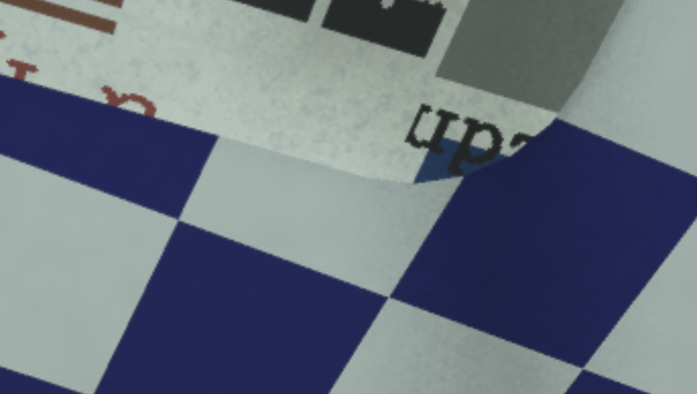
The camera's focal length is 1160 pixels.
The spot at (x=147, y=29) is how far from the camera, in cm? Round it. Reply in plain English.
The distance between the lens and the spot at (x=147, y=29) is 12 centimetres.
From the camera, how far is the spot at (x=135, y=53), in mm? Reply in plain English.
The estimated depth of the spot at (x=135, y=53) from the camera is 125 millimetres.
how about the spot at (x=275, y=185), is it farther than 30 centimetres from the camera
no
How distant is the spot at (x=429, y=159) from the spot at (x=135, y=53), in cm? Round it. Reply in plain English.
The distance separating the spot at (x=135, y=53) and the spot at (x=429, y=159) is roughly 4 centimetres.
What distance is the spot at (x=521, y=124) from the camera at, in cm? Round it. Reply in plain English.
In this image, the depth of the spot at (x=521, y=124) is roughly 14 centimetres.
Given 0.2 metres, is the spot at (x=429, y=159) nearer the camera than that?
yes
